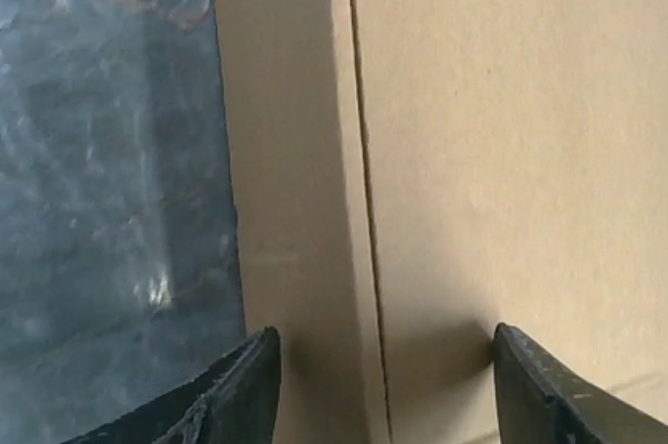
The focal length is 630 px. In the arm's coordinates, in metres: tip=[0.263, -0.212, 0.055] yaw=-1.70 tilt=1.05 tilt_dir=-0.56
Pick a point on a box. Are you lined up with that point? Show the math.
Box: pixel (507, 111)
Where the gripper would land if it went straight down: (383, 342)
Error right in the image ≈ 0.024 m
Error up in the image ≈ 0.055 m
Image right, in the arm's axes = (cos(yaw), sin(yaw)) = (cos(-1.70), sin(-1.70)) = (-0.129, -0.992)
Image up, in the arm's axes = (-sin(yaw), cos(yaw)) = (0.992, -0.129)
Move = error right × image right + error up × image up = 0.024 × (-0.129, -0.992) + 0.055 × (0.992, -0.129) = (0.051, -0.031) m
New position = tip + move = (0.263, -0.212) + (0.051, -0.031) = (0.314, -0.243) m
Distance to move = √(0.051² + (-0.031)²) = 0.060 m
Lined up (within 0.02 m)? 0.060 ≥ 0.02, so no
